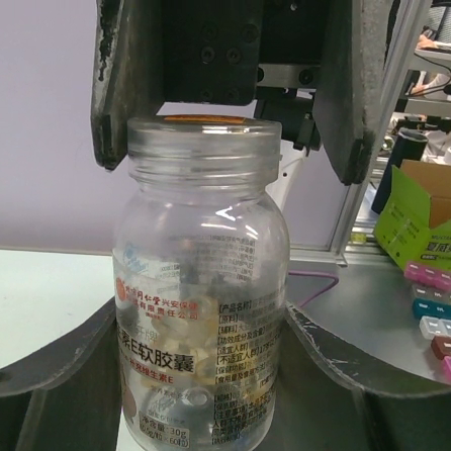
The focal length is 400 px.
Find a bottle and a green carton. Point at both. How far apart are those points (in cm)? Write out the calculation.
Bottle: at (200, 253), depth ≈ 10.2 cm
Green carton: at (435, 237), depth ≈ 76.8 cm
Offset across the image ≈ 45.1 cm
Depth offset = 76.8 - 10.2 = 66.6 cm
Distance = sqrt(offset across the image^2 + depth offset^2) = sqrt(45.1^2 + 66.6^2) = 80.4 cm
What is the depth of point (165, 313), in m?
0.106
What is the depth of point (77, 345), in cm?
10.0
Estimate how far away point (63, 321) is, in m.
0.649
